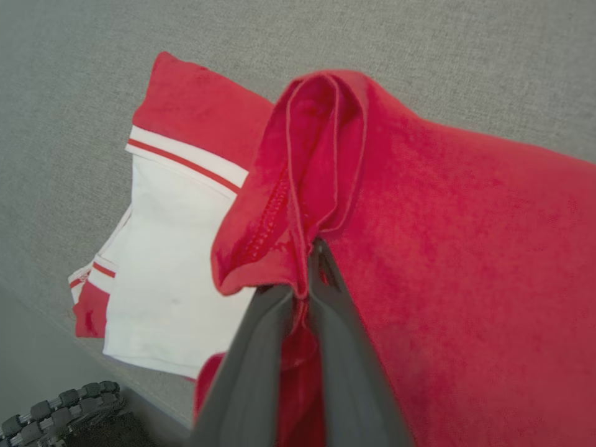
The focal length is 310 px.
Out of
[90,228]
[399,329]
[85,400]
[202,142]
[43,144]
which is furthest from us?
[85,400]

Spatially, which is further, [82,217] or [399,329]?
[82,217]

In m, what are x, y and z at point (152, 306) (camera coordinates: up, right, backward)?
(-0.047, -0.082, -0.170)

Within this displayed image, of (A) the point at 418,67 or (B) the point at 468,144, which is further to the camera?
(A) the point at 418,67

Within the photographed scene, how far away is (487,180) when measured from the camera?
0.481ft

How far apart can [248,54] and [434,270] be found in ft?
0.591

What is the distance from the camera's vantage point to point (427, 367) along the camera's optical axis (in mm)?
135

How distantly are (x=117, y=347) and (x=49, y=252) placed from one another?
10.3cm

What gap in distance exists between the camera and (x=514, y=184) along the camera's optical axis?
5.69 inches

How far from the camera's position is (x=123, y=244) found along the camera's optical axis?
0.597ft

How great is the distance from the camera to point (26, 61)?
0.265 metres

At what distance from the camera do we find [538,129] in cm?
15.7

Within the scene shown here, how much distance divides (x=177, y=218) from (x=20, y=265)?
0.518ft

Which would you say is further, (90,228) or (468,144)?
(90,228)

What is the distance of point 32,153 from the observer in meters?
0.234

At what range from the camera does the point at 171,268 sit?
170 millimetres

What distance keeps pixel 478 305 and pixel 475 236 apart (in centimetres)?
3.1

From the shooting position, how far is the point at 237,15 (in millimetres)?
219

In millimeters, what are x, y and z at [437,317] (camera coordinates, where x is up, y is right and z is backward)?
(-43, 64, -142)

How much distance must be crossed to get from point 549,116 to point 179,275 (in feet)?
0.700

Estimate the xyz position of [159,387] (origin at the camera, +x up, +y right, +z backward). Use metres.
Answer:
(-0.101, -0.085, -0.184)

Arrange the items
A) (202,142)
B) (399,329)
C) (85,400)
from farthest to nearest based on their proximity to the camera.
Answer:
1. (85,400)
2. (202,142)
3. (399,329)

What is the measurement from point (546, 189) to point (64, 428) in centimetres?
62.1
